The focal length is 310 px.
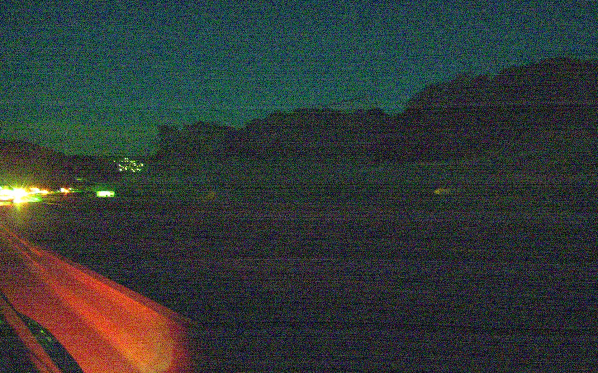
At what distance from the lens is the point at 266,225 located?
12.0 metres

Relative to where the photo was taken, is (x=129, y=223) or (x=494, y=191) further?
(x=494, y=191)

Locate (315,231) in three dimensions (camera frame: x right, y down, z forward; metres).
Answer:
(0.70, 1.49, 10.23)

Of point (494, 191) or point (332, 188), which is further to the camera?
point (332, 188)

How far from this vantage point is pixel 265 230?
36.9 ft

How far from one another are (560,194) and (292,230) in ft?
183

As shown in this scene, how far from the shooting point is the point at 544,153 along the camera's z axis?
60.7 metres

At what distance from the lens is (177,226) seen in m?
12.9

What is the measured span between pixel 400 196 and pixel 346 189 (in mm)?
13834

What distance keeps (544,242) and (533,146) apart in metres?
79.2

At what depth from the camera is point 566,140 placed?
68048 millimetres

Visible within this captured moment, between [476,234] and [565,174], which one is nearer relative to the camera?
[476,234]

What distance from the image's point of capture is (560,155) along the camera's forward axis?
5780cm

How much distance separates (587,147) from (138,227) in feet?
246

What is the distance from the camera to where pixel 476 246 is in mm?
7173

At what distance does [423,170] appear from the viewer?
68.5 meters

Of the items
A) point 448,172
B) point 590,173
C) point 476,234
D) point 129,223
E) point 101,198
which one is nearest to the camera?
point 476,234

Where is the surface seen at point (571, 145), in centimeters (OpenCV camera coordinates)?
(5297, -744, 5946)

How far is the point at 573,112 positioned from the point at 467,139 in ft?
79.2

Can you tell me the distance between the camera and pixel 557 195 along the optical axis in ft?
159

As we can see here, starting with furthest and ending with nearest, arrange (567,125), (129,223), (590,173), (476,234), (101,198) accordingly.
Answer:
(567,125), (590,173), (101,198), (129,223), (476,234)

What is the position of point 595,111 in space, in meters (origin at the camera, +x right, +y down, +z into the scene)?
(67.08, -16.03, 69.22)

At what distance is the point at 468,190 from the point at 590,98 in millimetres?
42009
